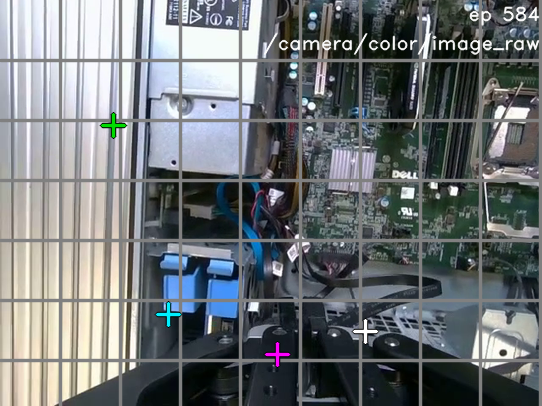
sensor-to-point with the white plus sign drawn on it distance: 12.7 inches.
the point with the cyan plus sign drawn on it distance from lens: 11.2 inches.
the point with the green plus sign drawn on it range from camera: 15.0 inches.
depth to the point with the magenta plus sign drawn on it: 3.8 inches.
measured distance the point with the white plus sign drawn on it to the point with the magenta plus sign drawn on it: 10.0 inches.
